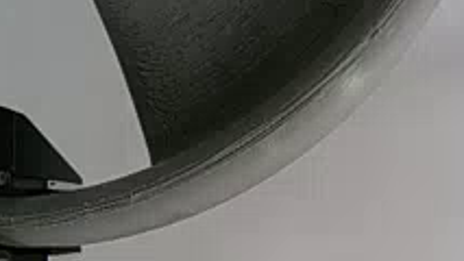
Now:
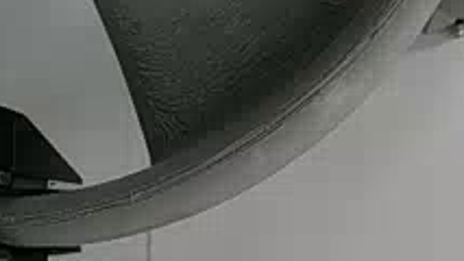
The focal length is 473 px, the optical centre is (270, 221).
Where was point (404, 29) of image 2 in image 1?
moved
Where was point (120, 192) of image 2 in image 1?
on the gripper
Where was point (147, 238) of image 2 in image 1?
out of view
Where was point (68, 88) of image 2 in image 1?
[431, 46]
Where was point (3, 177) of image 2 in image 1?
on the gripper
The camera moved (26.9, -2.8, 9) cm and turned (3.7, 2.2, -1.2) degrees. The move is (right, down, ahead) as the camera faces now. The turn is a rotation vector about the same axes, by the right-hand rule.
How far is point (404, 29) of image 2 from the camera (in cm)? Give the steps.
Same point in image 1: it moved, so can't triangulate
Depth ≈ 11.3 cm
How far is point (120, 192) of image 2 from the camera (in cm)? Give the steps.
Same point in image 1: it moves with the camera, so can't triangulate
Depth ≈ 11.7 cm
